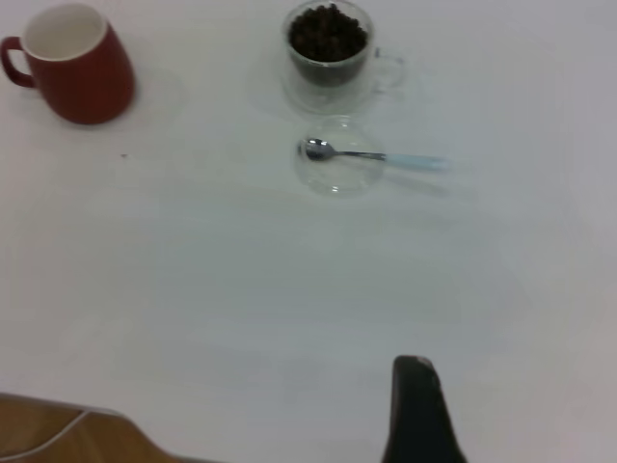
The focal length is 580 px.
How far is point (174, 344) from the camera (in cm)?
49.0
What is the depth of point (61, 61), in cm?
52.2
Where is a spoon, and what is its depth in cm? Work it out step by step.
Location: (318, 149)
Edge pixels: (305, 148), (445, 160)
Span in pixels = sqrt((445 - 305)**2 + (160 - 148)**2) = 141 px
Physical span ~ 13.7 cm
Distance from the camera = focal length * physical span / span in pixels = 580 * 13.7 / 141 = 56.4 cm
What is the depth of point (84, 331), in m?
0.50
